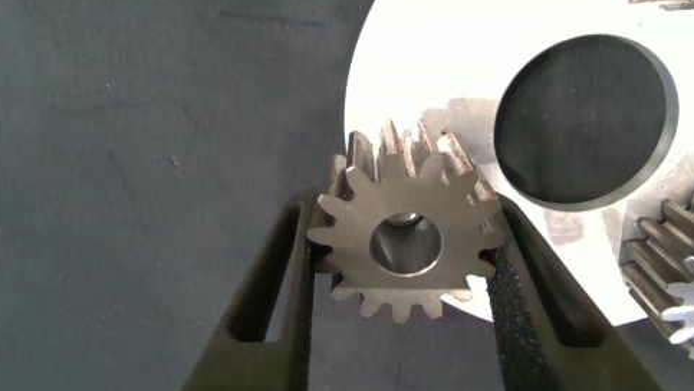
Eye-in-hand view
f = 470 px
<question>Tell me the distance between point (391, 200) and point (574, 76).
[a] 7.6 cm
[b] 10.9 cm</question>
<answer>[a] 7.6 cm</answer>
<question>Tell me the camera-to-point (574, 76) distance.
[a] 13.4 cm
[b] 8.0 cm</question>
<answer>[a] 13.4 cm</answer>
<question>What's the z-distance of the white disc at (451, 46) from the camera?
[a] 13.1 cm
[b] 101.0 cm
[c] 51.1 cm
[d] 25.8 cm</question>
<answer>[a] 13.1 cm</answer>
